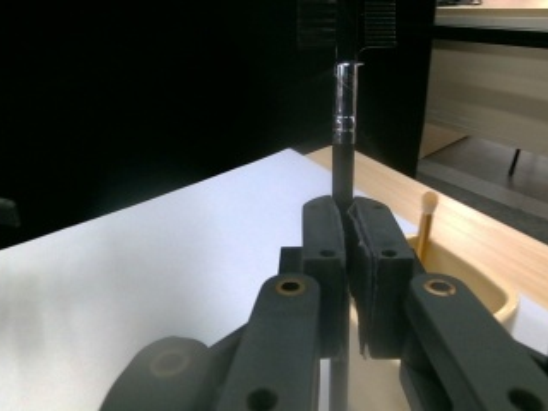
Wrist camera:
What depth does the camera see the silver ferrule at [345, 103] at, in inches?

About 4.4 in

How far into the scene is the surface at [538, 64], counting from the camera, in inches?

About 45.5 in

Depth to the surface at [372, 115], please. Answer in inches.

About 47.0 in

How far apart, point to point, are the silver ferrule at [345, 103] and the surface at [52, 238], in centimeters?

About 52.6 cm

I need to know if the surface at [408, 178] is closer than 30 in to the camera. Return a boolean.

True

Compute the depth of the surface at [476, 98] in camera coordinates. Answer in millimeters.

About 1399 mm

